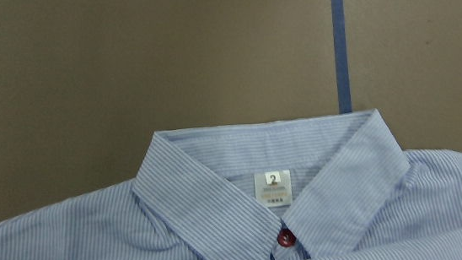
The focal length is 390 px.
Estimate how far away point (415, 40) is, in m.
0.320
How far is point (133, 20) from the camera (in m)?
0.306
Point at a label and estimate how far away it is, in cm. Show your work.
Location: (272, 185)
Endpoints: (255, 190), (291, 187)
Apparent size = sqrt((291 - 255)**2 + (190 - 187)**2) = 36 px
Actual size ~ 2.6 cm
Depth = focal length * actual size / apparent size = 390 * 2.6 / 36 = 28.2 cm
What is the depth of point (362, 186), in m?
0.273
